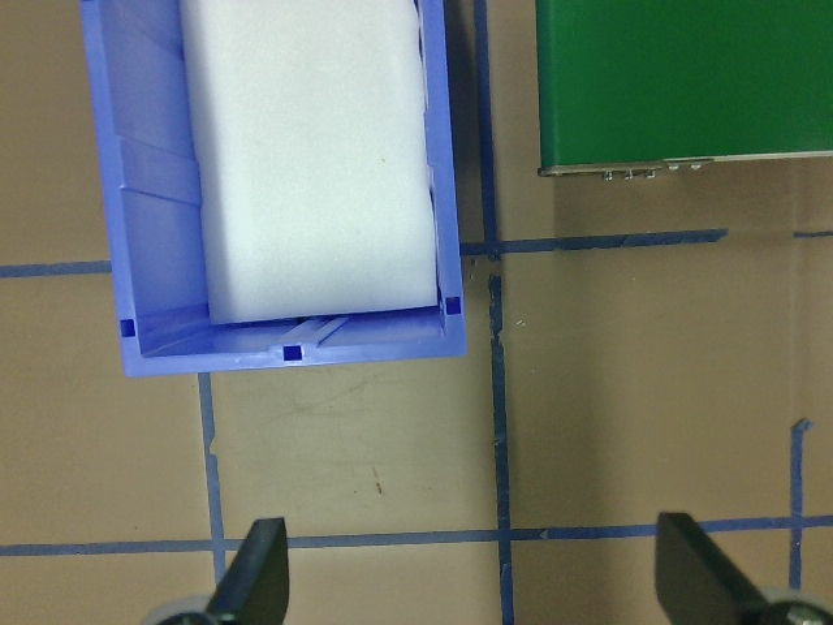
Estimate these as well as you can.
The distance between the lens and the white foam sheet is 43.6 cm.
